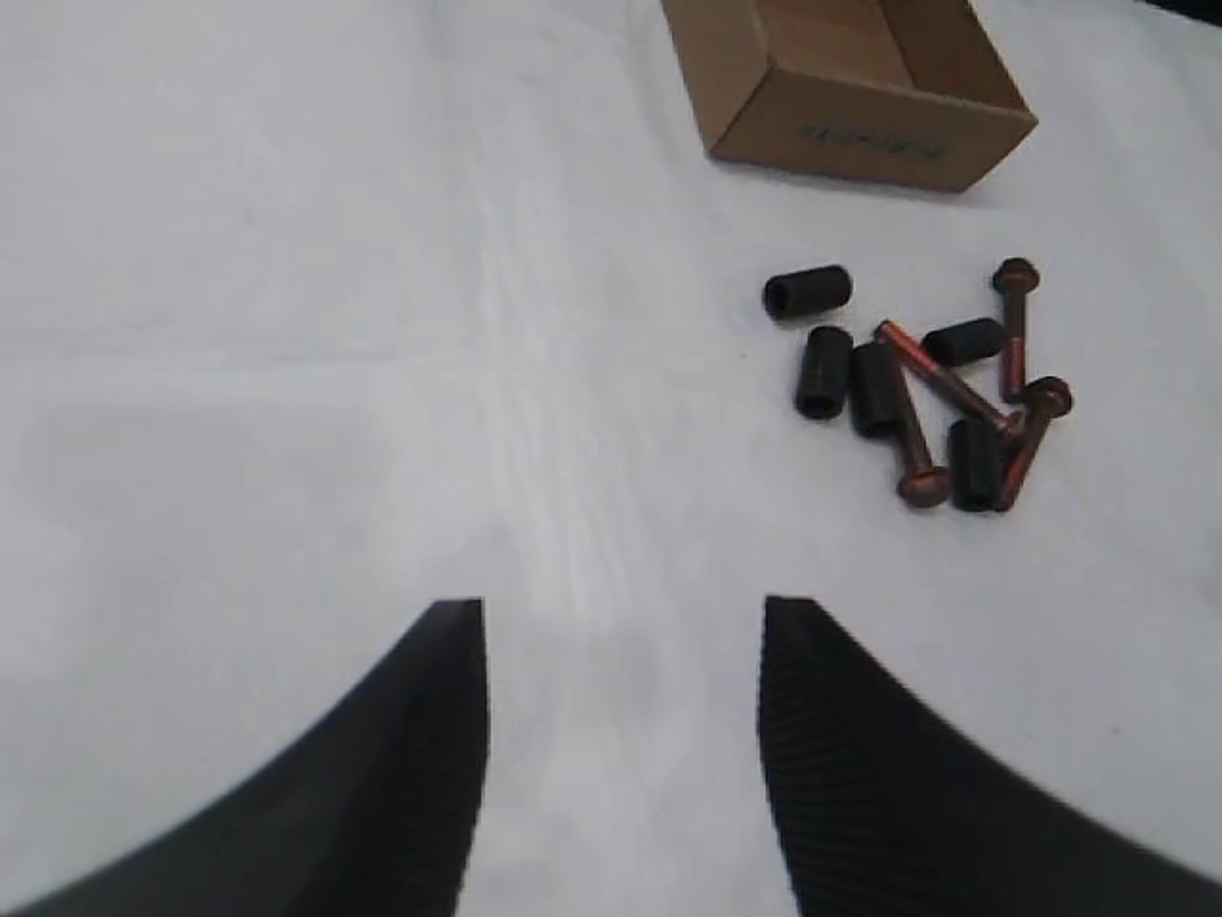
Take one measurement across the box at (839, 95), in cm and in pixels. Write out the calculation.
Actual span ≈ 15.6 cm
Edge pixels: (692, 95), (1020, 95)
Span in the image = 1020 - 692 = 328 px
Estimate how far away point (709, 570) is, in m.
0.32
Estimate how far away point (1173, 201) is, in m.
0.56
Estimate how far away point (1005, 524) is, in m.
0.38
